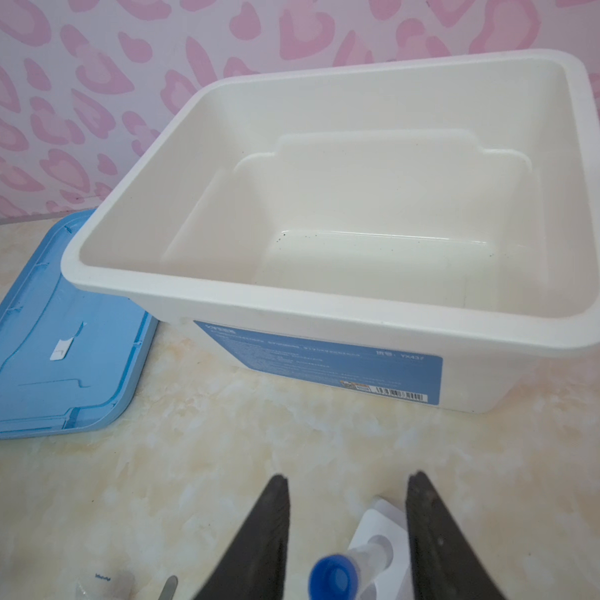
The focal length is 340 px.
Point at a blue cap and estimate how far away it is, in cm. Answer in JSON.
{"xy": [335, 580], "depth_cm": 11.5}
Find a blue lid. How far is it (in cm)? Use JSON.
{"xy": [48, 376], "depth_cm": 39.0}
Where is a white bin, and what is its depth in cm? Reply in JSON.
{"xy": [368, 226], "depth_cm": 40.5}
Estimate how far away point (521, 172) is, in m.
0.292
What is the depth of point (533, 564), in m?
0.229
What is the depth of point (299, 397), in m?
0.325
